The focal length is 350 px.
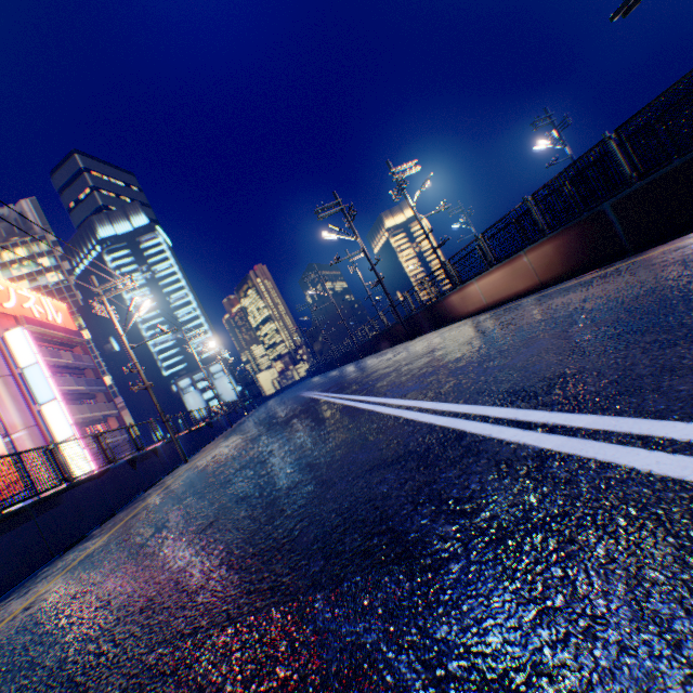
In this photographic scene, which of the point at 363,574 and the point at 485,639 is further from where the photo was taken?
the point at 363,574

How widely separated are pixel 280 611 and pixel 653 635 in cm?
155

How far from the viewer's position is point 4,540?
21.9 feet

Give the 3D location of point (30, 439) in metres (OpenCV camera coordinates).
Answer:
(-24.57, 7.21, 26.97)

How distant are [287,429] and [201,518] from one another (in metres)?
4.58

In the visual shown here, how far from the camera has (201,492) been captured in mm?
6402

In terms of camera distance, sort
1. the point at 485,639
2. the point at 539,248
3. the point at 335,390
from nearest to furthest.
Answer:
the point at 485,639, the point at 539,248, the point at 335,390

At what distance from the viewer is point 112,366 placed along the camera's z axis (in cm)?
7662

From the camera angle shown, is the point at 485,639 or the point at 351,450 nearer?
the point at 485,639

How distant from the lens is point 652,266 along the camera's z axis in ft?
18.0

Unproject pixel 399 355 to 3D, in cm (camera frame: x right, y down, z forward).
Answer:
(213, 37, 1403)

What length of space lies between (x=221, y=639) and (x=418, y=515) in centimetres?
121

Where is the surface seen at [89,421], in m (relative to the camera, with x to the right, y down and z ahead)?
(-27.65, 8.09, 37.25)

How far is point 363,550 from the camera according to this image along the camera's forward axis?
1926 millimetres

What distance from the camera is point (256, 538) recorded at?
288 centimetres

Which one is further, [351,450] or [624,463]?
[351,450]

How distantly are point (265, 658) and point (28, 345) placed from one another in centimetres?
3815

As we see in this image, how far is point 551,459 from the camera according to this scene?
1.86m

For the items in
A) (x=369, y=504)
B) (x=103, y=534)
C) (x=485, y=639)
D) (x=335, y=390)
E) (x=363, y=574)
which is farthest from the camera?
(x=335, y=390)

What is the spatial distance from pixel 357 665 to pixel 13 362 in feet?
128

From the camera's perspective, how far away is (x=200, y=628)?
6.54 feet

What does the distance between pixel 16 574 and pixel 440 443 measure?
342 inches

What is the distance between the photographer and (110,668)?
207 centimetres
